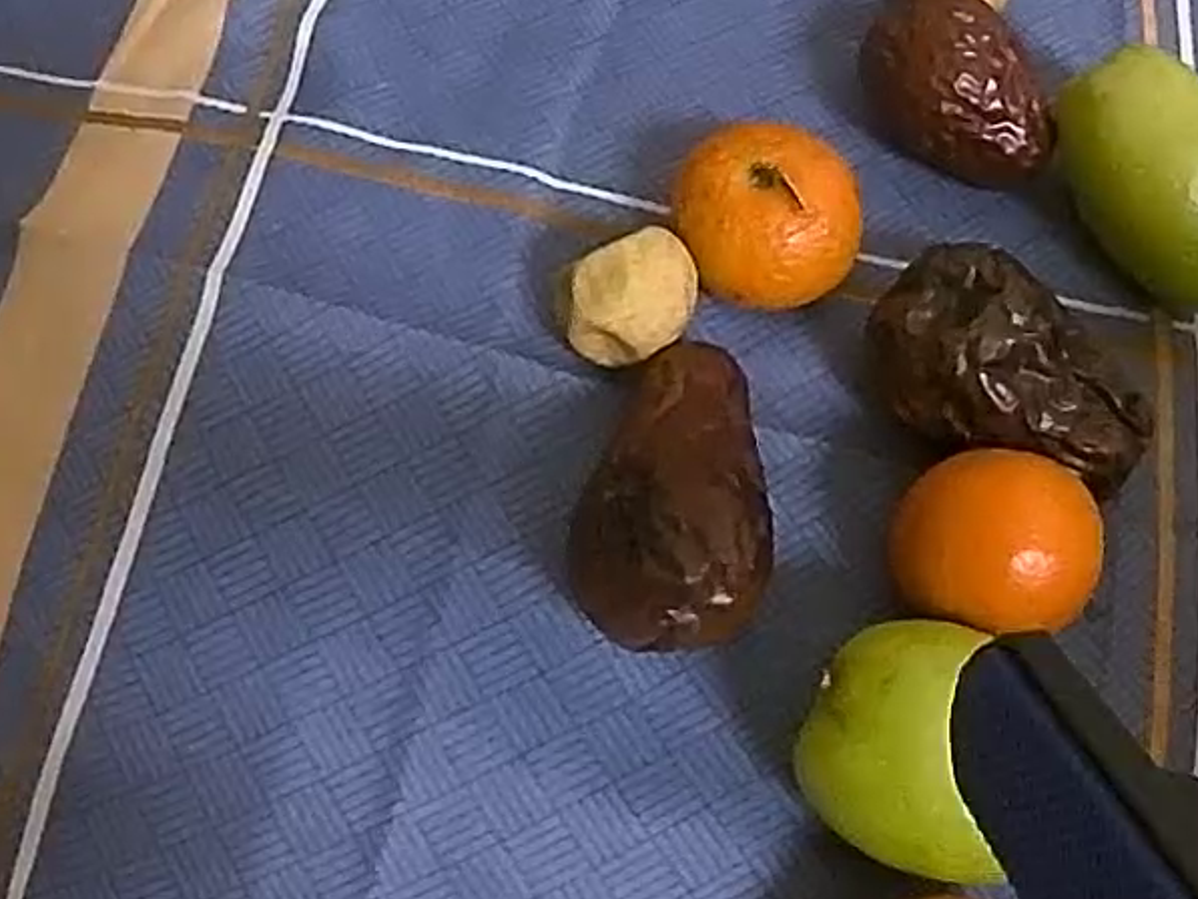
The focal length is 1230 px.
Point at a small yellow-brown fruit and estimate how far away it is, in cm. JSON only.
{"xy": [637, 291], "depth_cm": 21.1}
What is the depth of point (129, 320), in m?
0.241
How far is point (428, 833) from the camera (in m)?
0.186
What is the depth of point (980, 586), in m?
0.172
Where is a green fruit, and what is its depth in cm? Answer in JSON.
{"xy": [871, 763], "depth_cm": 15.8}
